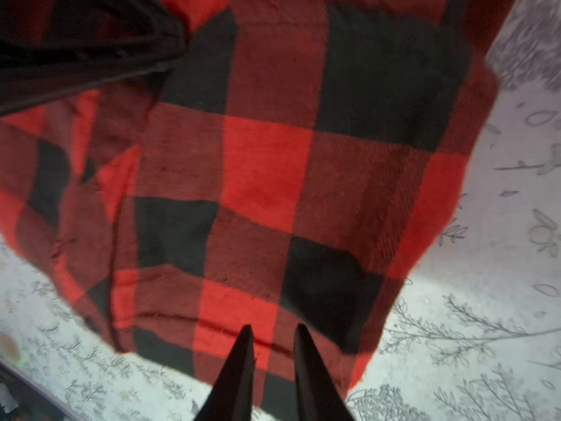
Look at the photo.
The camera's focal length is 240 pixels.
Say the depth of the point at (452, 345). [centimetres]
12.3

Please report the distance between the lens and the point at (297, 345). [centimetres]
8.6

the point at (505, 281) vs the point at (397, 388), which is further away
point at (397, 388)

How far would I have to move to get from the point at (265, 84) to the point at (452, 345) in a straight line, in centimetres?
14.6

distance from camera to the point at (364, 388), in centimetres?
14.4

What is the distance between the camera and the point at (162, 218), in centimetres?
10.8

Where along the depth axis is the point at (265, 84), counting from the camera, in centimetres?
8.8

What's the distance between the point at (162, 218) and the point at (364, 388), in centimetres?
14.7

